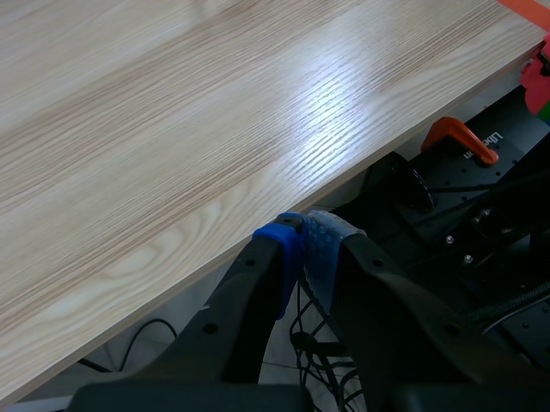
> Is the spot at pixel (29, 221) set back farther from the camera than the spot at pixel (247, 302)?
[a] No [b] Yes
[b]
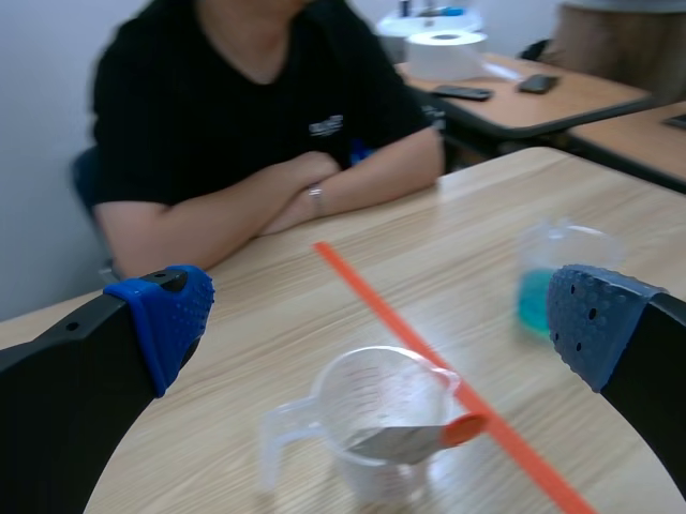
> Is the spot at pixel (404, 384) set back farther from the camera than the spot at pixel (240, 317)?
[a] Yes [b] No
[b]
